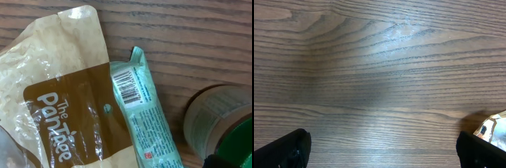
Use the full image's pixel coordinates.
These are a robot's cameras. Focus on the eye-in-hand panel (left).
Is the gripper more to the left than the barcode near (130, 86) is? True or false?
True
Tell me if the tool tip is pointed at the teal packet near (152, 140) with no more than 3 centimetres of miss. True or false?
False
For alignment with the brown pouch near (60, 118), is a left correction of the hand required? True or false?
True
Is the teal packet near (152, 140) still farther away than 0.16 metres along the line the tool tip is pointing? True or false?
False
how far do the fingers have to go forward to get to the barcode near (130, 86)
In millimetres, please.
83 millimetres
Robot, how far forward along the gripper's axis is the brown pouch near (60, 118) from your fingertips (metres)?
0.062 metres
